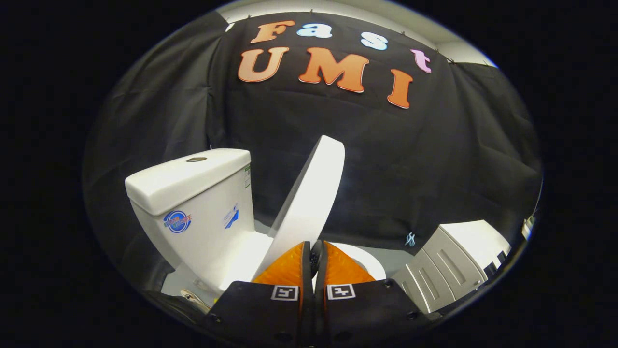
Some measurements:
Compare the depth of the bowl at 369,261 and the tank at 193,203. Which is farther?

bowl

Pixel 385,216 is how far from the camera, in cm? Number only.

108.7

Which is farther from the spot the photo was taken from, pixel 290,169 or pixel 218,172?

pixel 290,169

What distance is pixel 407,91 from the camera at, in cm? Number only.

75.1

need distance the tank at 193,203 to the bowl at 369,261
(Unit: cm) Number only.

54.9

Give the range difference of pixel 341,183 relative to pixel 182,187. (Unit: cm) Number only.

84.1

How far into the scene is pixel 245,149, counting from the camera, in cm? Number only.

98.2

